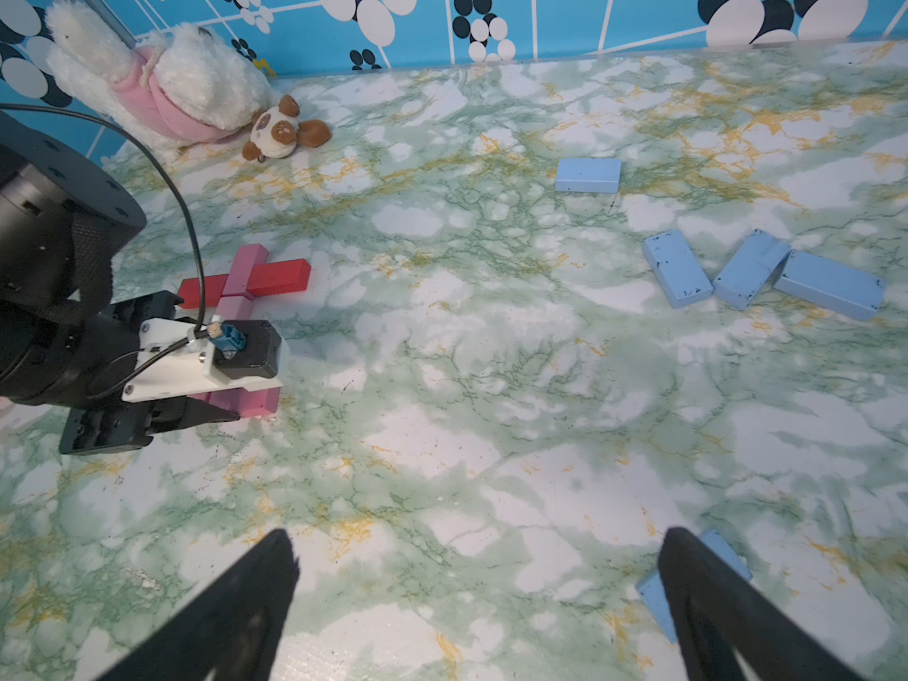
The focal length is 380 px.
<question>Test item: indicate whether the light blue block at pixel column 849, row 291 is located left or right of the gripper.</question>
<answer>Right</answer>
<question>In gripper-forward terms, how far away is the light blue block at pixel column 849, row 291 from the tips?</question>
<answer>Approx. 7.9 in</answer>
